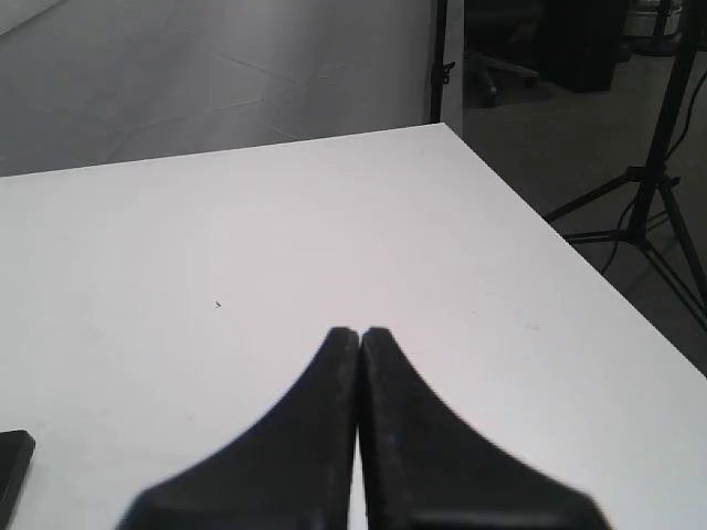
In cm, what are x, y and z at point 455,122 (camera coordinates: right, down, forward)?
(24.9, -29.2, 131.8)

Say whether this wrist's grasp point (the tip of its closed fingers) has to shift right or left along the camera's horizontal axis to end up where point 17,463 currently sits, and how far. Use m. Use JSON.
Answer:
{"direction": "left", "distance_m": 0.190}

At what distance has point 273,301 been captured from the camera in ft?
1.416

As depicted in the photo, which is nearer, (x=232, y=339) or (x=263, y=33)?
(x=232, y=339)

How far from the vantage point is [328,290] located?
0.441m

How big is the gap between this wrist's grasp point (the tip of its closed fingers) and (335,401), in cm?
3.9

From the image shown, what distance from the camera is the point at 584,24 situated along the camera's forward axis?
3.303m

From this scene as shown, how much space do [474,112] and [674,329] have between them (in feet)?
6.397

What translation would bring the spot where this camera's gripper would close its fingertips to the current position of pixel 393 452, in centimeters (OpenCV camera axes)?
(0.4, -0.8, -5.3)

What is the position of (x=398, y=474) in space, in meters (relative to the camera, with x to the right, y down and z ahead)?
(0.005, 0.026, 0.061)

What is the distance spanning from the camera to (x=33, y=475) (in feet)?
1.021

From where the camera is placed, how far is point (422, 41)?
3.947 ft

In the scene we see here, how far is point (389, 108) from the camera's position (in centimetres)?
124.9

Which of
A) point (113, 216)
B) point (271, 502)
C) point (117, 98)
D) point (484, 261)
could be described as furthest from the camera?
point (117, 98)

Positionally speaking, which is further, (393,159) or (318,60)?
(318,60)

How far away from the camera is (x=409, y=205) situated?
553mm

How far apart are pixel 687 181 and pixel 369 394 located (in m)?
2.693

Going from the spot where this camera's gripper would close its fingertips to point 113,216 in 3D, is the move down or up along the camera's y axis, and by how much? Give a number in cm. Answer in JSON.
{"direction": "up", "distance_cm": 5.9}

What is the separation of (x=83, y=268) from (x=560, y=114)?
10.079 feet

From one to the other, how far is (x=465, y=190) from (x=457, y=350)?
24.0 centimetres

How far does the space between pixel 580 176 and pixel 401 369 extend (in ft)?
8.536

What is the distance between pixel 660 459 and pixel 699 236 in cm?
201.2

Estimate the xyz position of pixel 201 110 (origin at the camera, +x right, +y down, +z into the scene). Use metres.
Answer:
(-0.303, -0.265, 1.098)

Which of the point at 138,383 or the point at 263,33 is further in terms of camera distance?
the point at 263,33

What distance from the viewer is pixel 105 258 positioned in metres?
0.488

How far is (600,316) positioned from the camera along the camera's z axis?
0.408 metres

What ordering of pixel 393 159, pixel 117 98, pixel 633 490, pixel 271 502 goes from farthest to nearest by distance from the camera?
1. pixel 117 98
2. pixel 393 159
3. pixel 633 490
4. pixel 271 502
